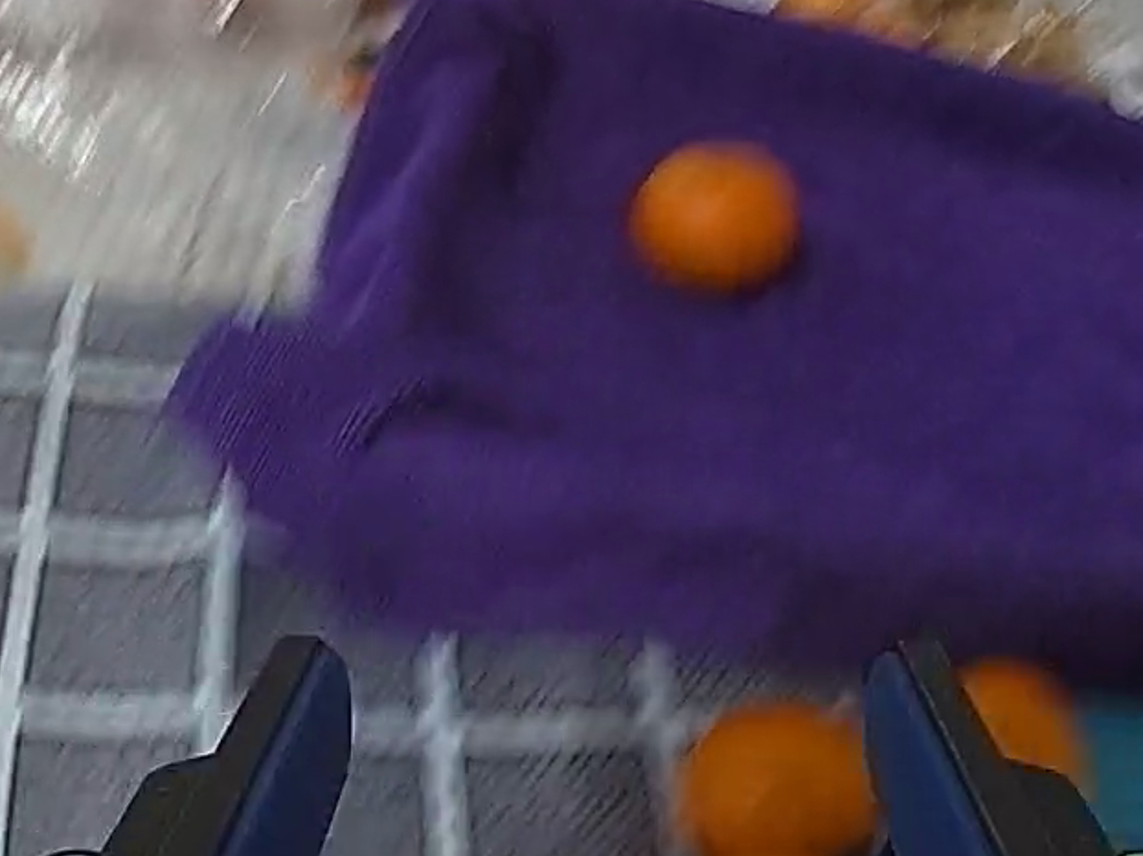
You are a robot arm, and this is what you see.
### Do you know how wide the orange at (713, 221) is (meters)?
0.043m.

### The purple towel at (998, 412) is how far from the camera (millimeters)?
284mm.

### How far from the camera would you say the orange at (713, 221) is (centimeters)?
27.6cm.

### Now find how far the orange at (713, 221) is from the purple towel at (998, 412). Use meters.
0.090m.

